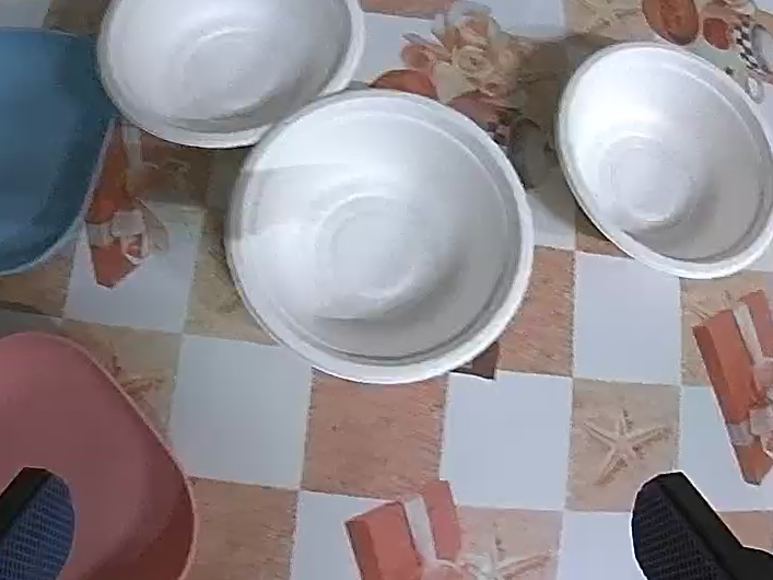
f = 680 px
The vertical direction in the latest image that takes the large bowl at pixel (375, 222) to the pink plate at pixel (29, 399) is down.
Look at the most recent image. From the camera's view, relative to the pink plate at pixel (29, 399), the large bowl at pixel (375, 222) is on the right.
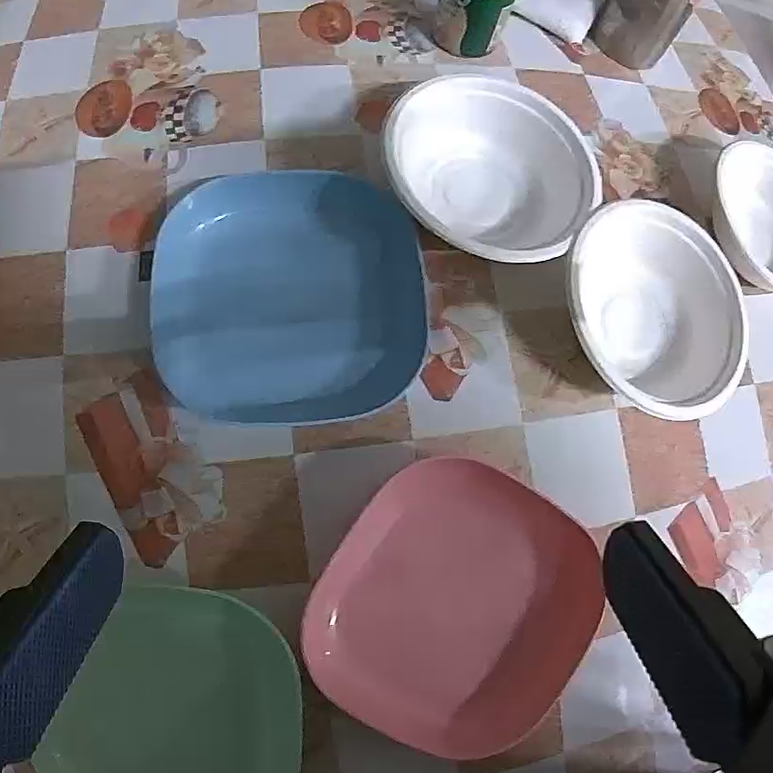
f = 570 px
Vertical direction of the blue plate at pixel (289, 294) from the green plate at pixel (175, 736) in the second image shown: up
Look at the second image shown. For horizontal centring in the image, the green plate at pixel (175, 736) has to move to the right.
